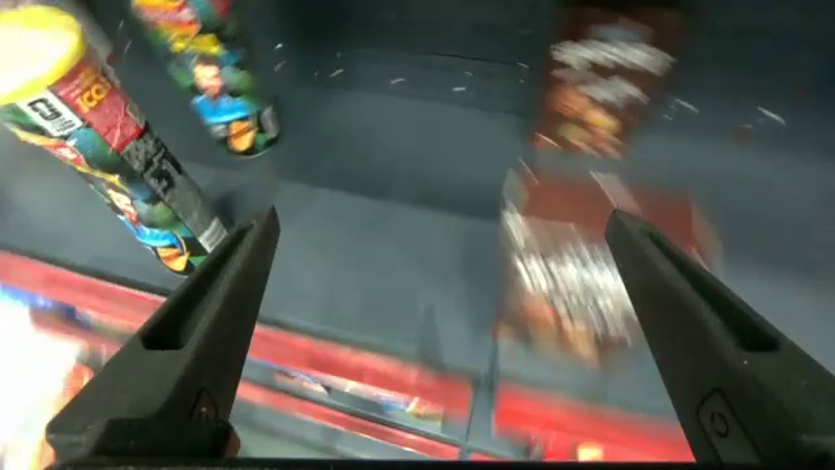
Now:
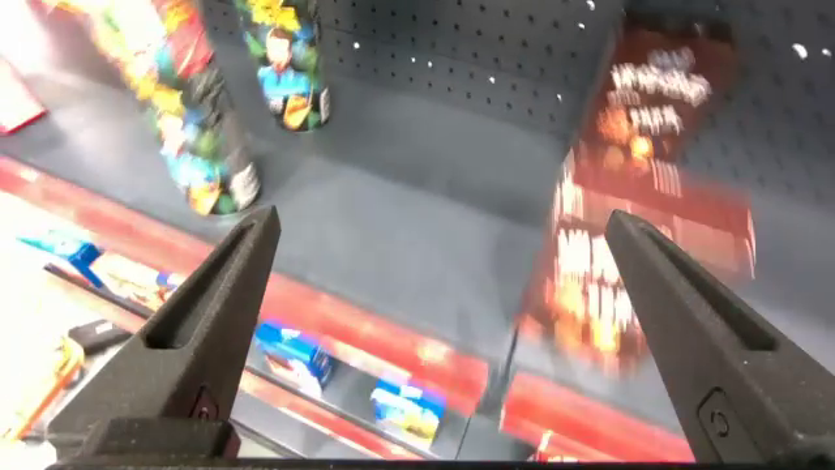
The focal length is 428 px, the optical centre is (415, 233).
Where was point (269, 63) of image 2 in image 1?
[200, 91]
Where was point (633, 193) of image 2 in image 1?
[584, 221]
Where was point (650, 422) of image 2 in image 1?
[636, 410]
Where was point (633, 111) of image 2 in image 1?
[589, 87]
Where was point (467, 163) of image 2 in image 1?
[428, 161]
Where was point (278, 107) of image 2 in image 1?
[221, 133]
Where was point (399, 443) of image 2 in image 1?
[410, 427]
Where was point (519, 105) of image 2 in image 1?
[471, 87]
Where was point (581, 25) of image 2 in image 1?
[523, 2]
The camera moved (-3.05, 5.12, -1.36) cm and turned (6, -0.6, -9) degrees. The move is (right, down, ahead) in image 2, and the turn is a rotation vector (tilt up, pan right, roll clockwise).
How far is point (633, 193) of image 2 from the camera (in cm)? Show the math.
Match in image 1: (584, 221)
Lens distortion: small
With the camera's turn undone = (584, 221) rotated by (-6, 0.6, 9) degrees = (586, 293)
Shift in y = 293 - 193 = 100 px
Pixels from centre = 293 - 233 = 60 px
Depth = (focal length × move down - pixels from centre × move ahead) / shift = (428 × 5.12 - 60 × (-1.36)) / 100 = (2191.36 - (-81.6)) / 100 = 2272.96 / 100 = 22.7 cm
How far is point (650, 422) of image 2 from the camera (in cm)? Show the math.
Match in image 1: (636, 410)
Lens distortion: small
With the camera's turn undone = (636, 410) rotated by (-6, 0.6, 9) degrees = (618, 502)
Shift in y = 502 - 422 = 80 px
Pixels from centre = 502 - 233 = 269 px
Depth = (focal length × move down - pixels from centre × move ahead) / shift = (428 × 5.12 - 269 × (-1.36)) / 80 = (2191.36 - (-365.84)) / 80 = 2557.2 / 80 = 32.0 cm
